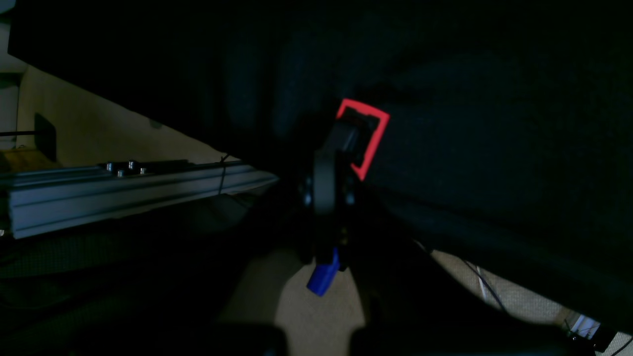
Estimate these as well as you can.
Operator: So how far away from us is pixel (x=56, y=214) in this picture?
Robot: approx. 12.3 inches
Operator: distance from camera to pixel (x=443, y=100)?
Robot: approx. 5.1 inches
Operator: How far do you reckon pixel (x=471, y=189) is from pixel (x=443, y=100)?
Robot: approx. 1.8 inches
